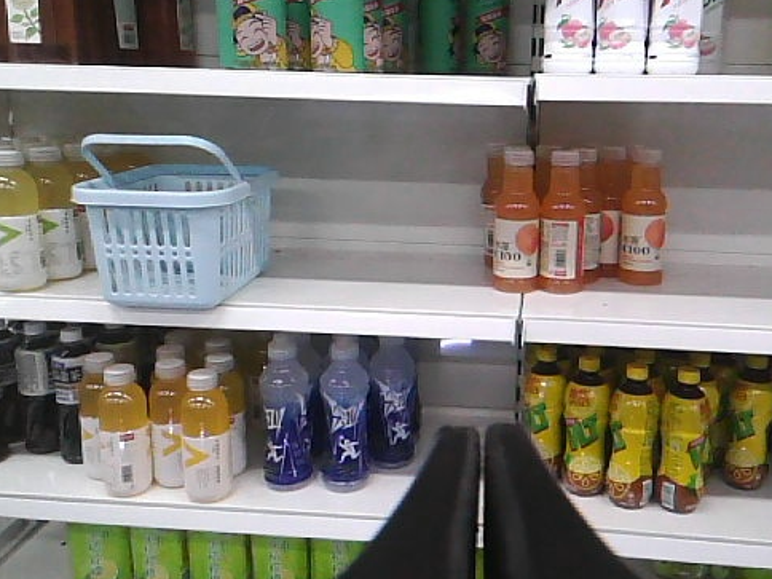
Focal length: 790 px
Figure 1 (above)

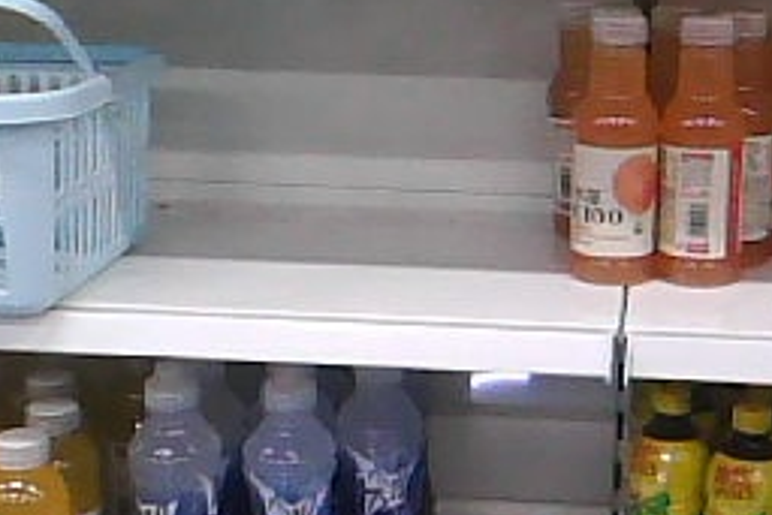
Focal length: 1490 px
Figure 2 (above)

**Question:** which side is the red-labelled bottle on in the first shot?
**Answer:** right

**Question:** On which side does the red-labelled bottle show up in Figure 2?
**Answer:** right

